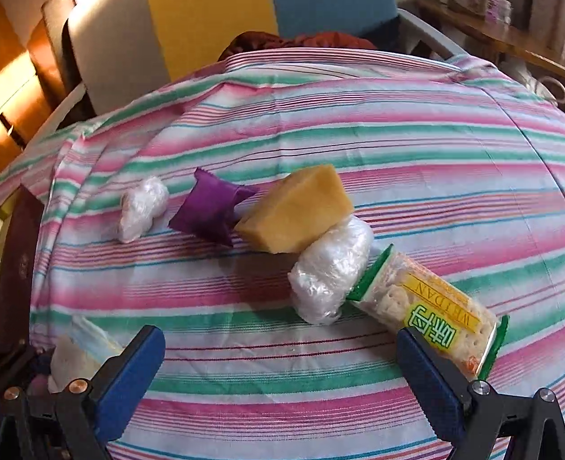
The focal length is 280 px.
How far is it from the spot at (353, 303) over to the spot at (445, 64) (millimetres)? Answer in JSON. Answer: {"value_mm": 455}
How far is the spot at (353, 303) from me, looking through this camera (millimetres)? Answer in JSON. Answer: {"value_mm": 157}
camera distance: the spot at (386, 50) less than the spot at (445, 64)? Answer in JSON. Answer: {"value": false}
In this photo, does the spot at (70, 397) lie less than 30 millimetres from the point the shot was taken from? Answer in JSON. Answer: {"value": false}
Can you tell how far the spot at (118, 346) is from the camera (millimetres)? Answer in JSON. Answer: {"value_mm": 151}
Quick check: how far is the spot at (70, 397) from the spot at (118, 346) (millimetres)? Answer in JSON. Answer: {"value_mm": 114}
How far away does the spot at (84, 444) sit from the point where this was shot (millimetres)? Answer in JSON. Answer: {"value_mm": 37}
